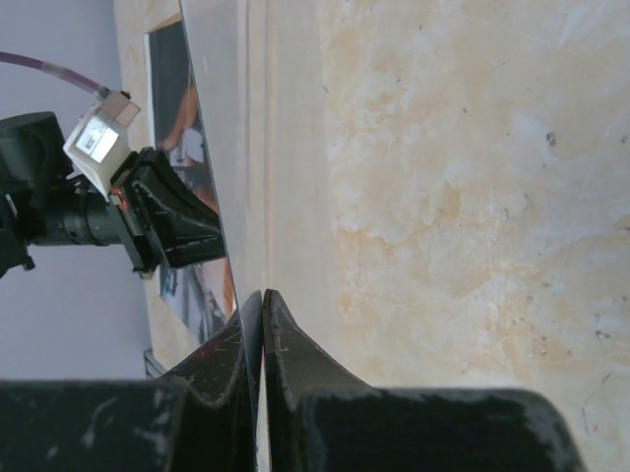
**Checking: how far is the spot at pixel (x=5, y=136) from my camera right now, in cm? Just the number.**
32.3

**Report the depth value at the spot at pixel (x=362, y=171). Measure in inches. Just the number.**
11.0

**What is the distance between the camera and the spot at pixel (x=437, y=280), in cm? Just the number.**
24.3

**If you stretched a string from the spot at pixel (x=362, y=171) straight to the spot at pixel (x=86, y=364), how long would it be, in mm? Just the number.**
746

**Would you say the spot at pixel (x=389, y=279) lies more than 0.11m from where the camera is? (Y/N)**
Y.

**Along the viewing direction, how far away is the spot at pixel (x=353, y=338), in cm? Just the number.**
30.7

